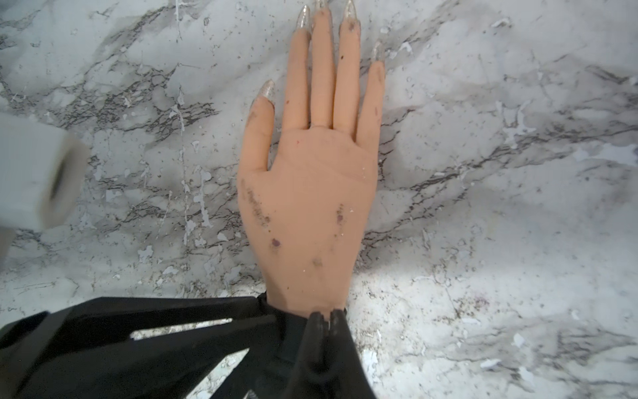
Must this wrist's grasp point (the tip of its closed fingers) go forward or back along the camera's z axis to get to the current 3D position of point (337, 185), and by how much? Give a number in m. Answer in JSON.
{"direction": "forward", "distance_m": 0.031}

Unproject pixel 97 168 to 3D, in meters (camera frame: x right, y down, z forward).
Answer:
(-0.204, -0.025, 0.203)

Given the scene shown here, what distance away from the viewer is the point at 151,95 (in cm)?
19.6

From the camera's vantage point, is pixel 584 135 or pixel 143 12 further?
pixel 143 12

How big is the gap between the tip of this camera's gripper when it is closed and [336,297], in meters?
0.024

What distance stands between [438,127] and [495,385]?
15.9cm

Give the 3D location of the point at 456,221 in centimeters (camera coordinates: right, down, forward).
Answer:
(9.1, 1.5, 14.9)

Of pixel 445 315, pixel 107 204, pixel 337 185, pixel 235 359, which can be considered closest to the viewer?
pixel 337 185

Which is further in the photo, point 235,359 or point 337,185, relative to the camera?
point 235,359

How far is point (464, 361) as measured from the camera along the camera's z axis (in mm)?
144

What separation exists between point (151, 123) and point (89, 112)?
0.227 ft

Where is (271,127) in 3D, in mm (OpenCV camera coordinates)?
(-30, -41, 139)

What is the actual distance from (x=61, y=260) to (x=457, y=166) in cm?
34.4

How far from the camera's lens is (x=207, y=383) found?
17.4 centimetres

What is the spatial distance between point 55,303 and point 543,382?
1.265ft

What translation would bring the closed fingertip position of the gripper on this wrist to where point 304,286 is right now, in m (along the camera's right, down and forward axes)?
(-0.009, -0.007, 0.022)

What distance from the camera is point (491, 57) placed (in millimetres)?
150

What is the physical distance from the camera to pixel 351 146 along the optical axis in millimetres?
133

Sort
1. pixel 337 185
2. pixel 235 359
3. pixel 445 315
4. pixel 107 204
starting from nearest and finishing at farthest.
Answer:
pixel 337 185 → pixel 445 315 → pixel 235 359 → pixel 107 204

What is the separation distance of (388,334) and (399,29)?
201 mm

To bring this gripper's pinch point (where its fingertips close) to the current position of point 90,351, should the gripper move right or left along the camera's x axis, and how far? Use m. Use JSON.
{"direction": "left", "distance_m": 0.068}

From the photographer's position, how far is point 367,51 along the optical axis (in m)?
0.165

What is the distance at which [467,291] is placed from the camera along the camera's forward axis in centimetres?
14.6

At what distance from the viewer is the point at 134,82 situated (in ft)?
0.657

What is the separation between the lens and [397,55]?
16.1 cm

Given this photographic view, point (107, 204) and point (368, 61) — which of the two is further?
point (107, 204)

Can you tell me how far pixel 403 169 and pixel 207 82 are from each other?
172 millimetres
